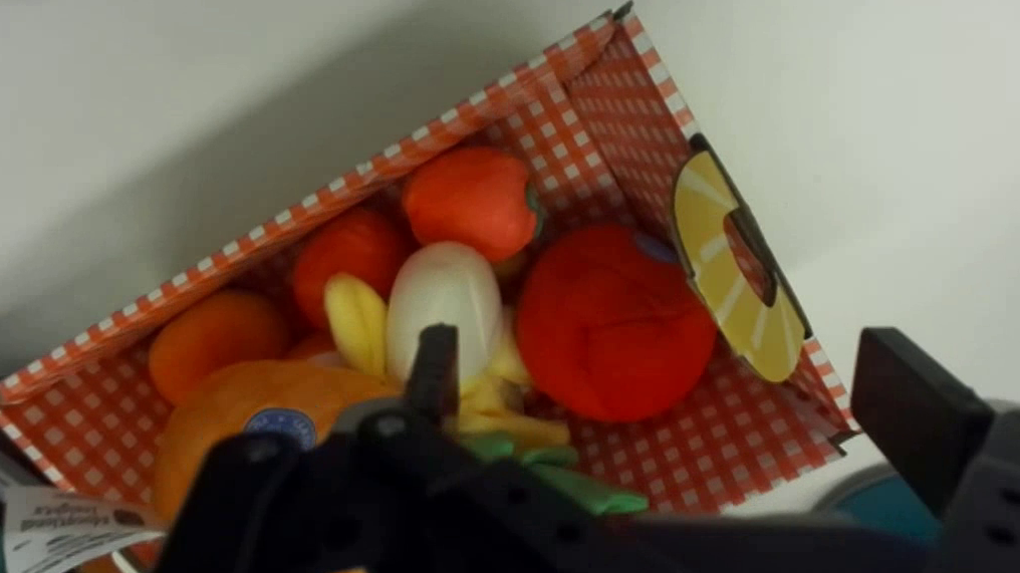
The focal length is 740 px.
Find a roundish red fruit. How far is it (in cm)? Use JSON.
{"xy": [613, 324], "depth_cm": 27.9}
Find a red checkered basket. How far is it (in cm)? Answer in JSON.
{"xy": [650, 115], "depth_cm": 24.9}
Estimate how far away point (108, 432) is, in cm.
29.1
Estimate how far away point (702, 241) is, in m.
0.222
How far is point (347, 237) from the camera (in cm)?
30.2
